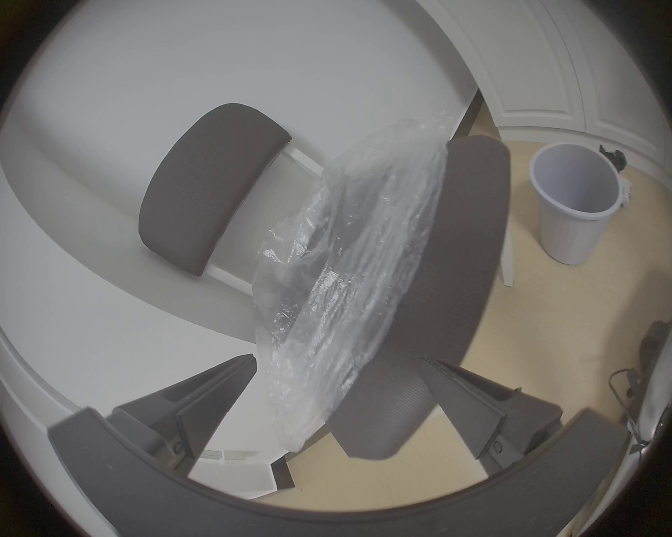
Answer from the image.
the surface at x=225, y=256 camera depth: 465 millimetres
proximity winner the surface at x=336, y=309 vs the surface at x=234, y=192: The surface at x=336, y=309
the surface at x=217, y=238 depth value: 328 millimetres
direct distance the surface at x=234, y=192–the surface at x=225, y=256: 215 millimetres
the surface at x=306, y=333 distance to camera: 172 millimetres
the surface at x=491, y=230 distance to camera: 122 millimetres
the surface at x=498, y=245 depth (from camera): 116 millimetres
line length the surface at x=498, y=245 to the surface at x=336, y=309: 151 millimetres
